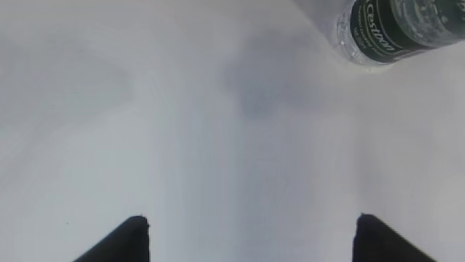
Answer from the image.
### How far laterally do the gripper fingers have to travel to be aligned with the bottle at (411, 13)?
9.2 centimetres right

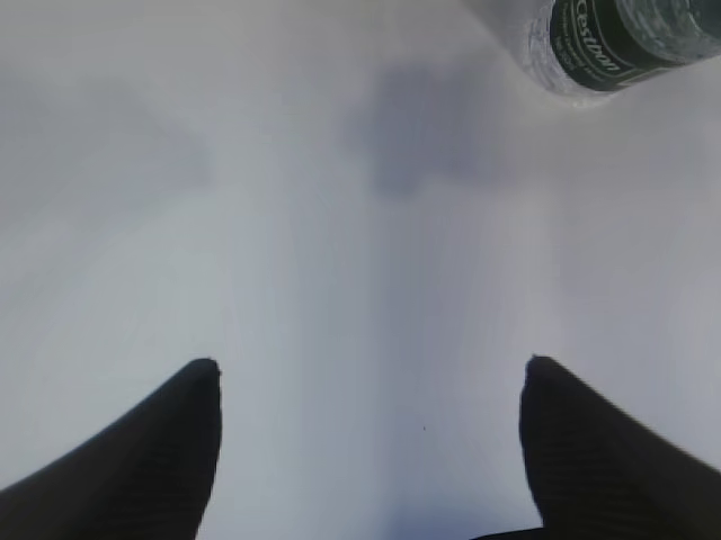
### How far laterally do the gripper fingers have to travel to be aligned with the bottle at (592, 47)?
9.7 centimetres right

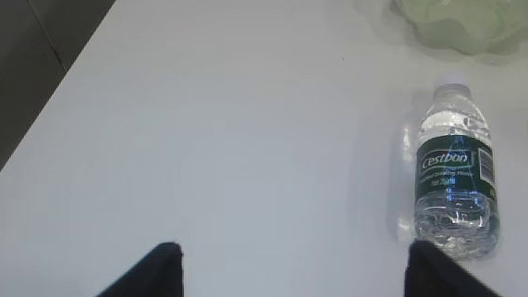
### How far laterally do the gripper fingers have to travel to be aligned with the bottle at (456, 213)?
12.0 centimetres right

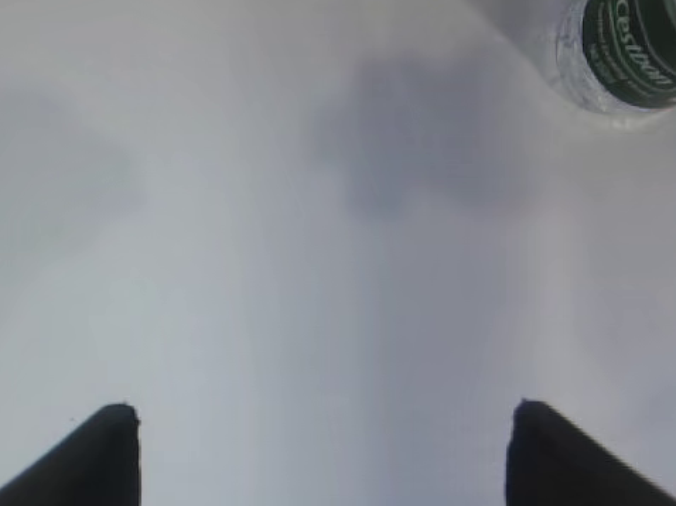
### How far laterally do the gripper fingers have to travel to be aligned with the bottle at (665, 31)?
10.6 centimetres right

